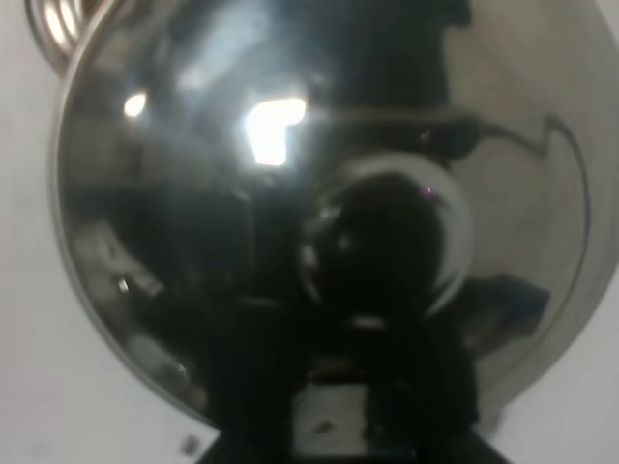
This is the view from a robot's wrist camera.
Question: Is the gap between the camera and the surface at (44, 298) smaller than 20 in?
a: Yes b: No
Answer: a

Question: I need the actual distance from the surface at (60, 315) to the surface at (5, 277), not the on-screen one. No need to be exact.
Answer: 1 in

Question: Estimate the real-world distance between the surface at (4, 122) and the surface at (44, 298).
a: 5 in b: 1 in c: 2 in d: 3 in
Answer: d

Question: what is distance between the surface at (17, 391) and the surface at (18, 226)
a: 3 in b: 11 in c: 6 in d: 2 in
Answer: a

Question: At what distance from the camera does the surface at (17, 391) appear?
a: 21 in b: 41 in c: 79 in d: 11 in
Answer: d

